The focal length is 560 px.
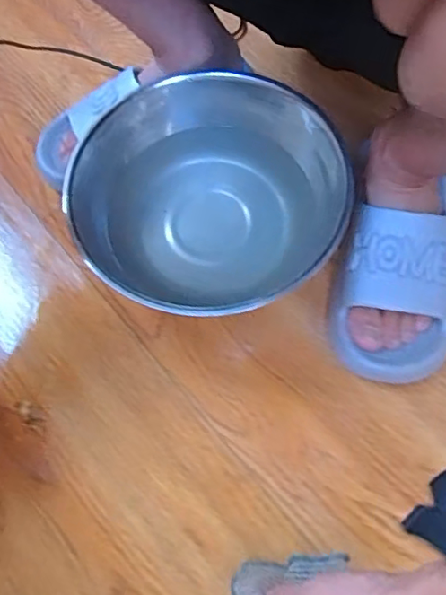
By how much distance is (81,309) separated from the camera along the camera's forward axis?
562mm

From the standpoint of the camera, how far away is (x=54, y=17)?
0.709 m

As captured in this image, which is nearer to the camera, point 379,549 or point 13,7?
point 379,549

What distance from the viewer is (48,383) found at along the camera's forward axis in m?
0.533

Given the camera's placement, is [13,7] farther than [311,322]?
Yes

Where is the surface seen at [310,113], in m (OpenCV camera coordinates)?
(0.082, -0.177, 0.510)

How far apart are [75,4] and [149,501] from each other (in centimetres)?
62.0

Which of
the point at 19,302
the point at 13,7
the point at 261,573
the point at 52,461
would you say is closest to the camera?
the point at 261,573

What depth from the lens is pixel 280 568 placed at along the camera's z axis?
17.62 inches

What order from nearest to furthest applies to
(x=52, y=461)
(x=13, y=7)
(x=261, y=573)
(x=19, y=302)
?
(x=261, y=573), (x=52, y=461), (x=19, y=302), (x=13, y=7)

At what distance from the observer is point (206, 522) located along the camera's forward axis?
0.498 metres

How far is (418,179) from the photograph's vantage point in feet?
1.595

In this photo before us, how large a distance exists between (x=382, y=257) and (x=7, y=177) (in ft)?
1.350

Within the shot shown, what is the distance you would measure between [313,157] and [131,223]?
19.2cm

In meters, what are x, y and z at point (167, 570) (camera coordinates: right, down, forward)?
(-0.045, 0.207, 0.488)

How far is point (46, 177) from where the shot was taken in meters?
0.605

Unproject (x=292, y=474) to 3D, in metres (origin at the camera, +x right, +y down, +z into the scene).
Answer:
(0.056, 0.140, 0.504)

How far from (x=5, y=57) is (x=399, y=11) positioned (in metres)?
0.535

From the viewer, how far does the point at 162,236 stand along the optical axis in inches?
22.36

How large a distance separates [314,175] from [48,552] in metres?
0.395

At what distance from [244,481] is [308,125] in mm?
320

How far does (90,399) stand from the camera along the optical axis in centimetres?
52.8

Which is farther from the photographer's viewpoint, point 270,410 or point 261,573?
point 270,410
